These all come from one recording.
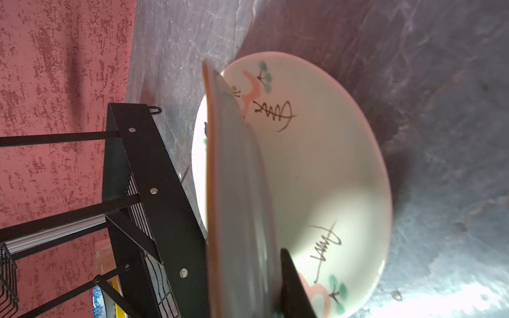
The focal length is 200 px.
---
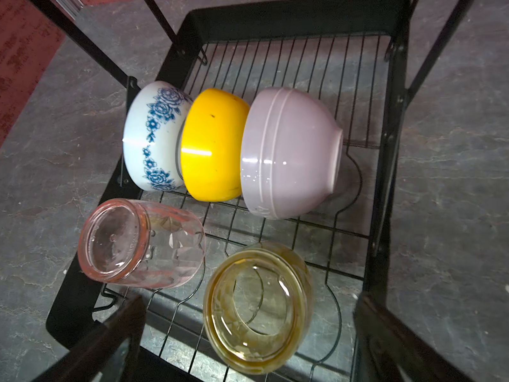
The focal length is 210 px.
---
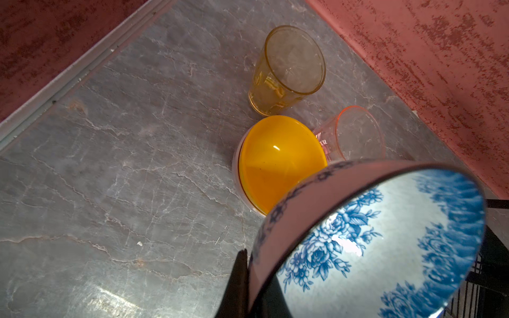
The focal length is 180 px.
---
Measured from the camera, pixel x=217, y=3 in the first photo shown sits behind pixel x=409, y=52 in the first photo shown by 9.9 cm.
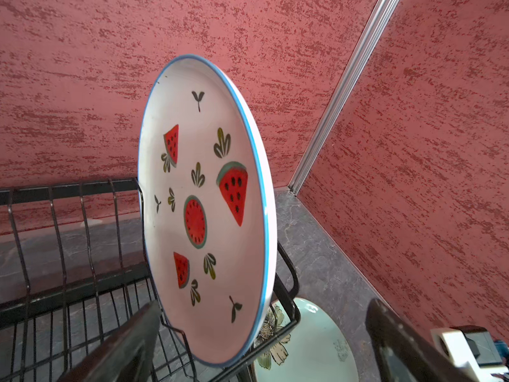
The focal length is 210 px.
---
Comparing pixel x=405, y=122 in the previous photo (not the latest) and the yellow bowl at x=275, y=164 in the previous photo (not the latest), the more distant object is pixel x=405, y=122 in the previous photo (not the latest).
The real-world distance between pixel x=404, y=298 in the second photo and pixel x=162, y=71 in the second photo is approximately 36.6 cm.
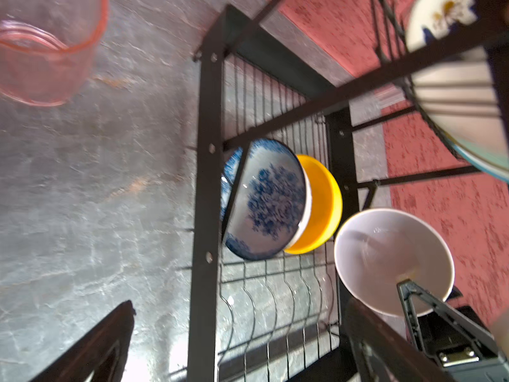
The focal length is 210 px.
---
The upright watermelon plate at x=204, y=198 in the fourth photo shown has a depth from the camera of 16.2 cm.
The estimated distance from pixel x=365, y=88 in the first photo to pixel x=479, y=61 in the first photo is 4.6 cm.
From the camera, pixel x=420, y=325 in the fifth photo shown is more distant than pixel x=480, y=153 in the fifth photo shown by 8.2 cm.
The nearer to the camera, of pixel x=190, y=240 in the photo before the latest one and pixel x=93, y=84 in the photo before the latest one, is pixel x=190, y=240 in the photo before the latest one.
